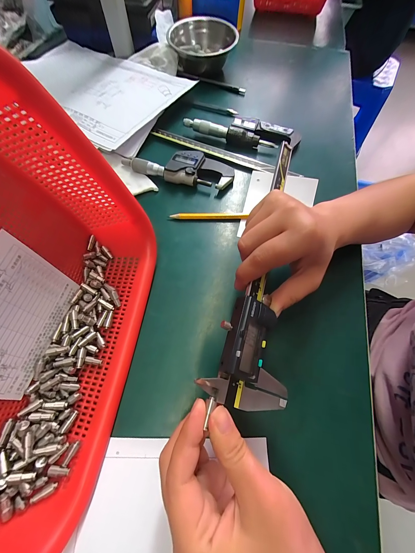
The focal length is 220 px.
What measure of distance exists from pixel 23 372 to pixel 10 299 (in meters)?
0.065

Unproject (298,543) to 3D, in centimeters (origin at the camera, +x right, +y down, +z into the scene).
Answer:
(4.7, 13.9, 11.5)

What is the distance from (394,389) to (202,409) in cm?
24.8

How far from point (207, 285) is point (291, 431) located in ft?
0.531

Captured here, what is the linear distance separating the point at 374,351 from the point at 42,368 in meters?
0.386

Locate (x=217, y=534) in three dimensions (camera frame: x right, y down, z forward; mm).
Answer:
(5, 136, 116)

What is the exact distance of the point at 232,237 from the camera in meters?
0.286

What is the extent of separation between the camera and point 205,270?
0.269 metres

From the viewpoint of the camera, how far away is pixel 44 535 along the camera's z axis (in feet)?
0.500

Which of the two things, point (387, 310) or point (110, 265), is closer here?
point (110, 265)

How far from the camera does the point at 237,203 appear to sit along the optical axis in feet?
1.011

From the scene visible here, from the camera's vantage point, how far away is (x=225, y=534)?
0.116 metres

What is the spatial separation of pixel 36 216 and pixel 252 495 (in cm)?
27.0

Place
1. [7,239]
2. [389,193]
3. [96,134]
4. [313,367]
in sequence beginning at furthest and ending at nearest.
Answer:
[96,134] > [389,193] > [313,367] > [7,239]

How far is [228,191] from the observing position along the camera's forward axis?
320 millimetres

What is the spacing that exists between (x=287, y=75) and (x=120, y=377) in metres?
0.681

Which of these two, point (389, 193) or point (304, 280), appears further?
point (389, 193)

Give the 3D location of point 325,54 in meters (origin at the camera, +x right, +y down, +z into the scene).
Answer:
(0.257, -0.482, 0.480)

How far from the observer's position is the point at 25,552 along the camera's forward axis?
14.4cm

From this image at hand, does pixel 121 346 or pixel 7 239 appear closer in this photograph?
pixel 7 239

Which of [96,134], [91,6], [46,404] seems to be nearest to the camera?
[46,404]

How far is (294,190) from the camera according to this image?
1.032 feet

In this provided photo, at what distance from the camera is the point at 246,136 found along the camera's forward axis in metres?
0.337
